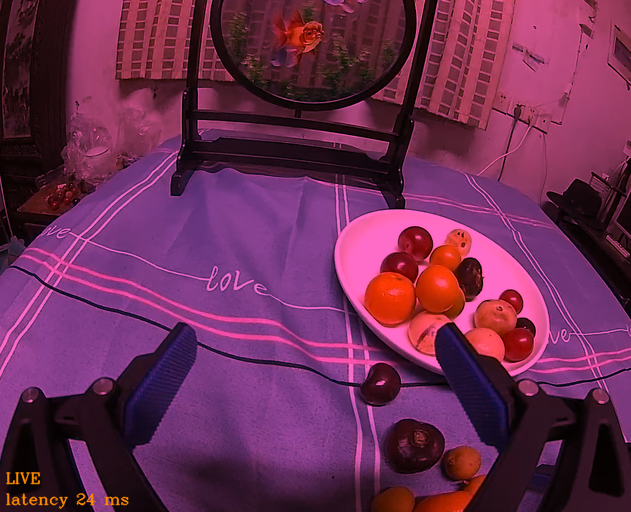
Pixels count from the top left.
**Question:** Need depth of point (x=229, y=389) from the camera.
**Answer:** 7.6 in

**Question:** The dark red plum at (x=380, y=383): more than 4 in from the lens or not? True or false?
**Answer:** true

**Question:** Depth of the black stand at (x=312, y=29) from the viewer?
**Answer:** 13.3 in

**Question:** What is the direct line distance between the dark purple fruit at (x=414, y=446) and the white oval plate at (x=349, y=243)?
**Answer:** 8.4 in

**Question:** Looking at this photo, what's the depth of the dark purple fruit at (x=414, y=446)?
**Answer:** 6.3 in

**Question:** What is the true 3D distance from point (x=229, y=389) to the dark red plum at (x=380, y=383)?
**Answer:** 4.2 in

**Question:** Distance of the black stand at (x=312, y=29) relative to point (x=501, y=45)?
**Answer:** 33.0 in

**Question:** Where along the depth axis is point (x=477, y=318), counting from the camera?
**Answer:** 10.0 in

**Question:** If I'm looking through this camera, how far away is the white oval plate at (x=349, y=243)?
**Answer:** 12.5 in

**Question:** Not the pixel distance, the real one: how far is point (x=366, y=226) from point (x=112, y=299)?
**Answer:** 11.2 in

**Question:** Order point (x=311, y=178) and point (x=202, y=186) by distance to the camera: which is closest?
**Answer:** point (x=202, y=186)

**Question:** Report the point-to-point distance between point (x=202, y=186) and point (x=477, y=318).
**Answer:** 15.6 in

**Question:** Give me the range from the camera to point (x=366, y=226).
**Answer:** 13.7 in

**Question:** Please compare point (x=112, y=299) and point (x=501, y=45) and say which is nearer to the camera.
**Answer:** point (x=112, y=299)

